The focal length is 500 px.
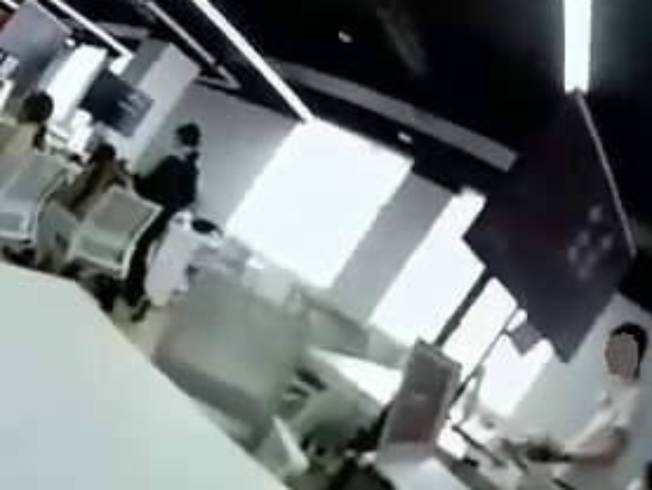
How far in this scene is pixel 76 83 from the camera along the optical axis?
6.126 m

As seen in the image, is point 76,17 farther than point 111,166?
Yes

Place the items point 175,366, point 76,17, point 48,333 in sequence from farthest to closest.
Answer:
point 76,17 → point 175,366 → point 48,333

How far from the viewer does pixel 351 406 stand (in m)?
2.136

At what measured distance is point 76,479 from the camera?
487 millimetres

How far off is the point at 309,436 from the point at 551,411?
261.0cm

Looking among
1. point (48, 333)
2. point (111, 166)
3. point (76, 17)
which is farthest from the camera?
point (76, 17)

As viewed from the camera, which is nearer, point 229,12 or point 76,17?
point 229,12

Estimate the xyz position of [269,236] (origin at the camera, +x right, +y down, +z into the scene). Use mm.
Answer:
(-626, -103, 5550)

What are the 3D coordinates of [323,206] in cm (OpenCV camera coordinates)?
(-3.1, -42.6, 546.2)

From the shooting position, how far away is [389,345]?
4560 mm

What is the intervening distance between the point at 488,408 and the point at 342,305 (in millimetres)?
1790

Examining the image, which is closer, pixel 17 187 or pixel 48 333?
pixel 48 333

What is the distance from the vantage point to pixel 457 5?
2881mm

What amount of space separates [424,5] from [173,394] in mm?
3045

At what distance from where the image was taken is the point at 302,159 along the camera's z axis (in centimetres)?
575.6

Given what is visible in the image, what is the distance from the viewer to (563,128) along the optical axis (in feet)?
2.527

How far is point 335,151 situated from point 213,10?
7.430ft

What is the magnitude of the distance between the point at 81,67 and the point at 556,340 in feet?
23.483

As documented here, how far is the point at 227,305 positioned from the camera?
1609mm

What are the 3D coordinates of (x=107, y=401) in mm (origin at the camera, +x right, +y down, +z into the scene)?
(-357, 225, 715)

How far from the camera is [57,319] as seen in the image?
0.895m

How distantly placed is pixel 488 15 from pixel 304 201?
3.166 meters
